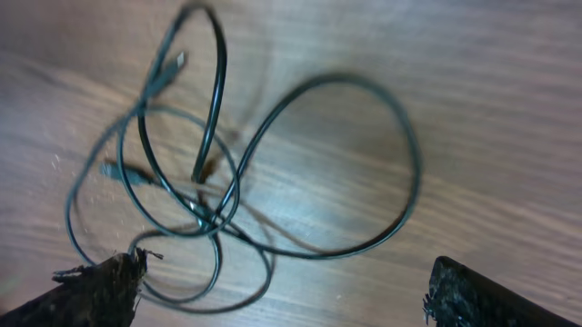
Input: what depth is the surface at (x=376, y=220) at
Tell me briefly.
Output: The depth of the surface at (x=376, y=220) is 9.3 inches.
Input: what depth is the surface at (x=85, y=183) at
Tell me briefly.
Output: The depth of the surface at (x=85, y=183) is 10.8 inches.
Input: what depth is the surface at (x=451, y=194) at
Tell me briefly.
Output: The depth of the surface at (x=451, y=194) is 8.5 inches.
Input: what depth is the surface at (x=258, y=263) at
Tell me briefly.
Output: The depth of the surface at (x=258, y=263) is 10.9 inches.
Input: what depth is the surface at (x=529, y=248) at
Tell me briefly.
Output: The depth of the surface at (x=529, y=248) is 8.8 inches.
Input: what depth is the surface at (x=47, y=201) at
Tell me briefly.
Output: The depth of the surface at (x=47, y=201) is 11.5 inches.
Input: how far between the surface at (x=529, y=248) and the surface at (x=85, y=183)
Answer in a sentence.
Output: The direct distance between the surface at (x=529, y=248) and the surface at (x=85, y=183) works out to 14.9 inches.
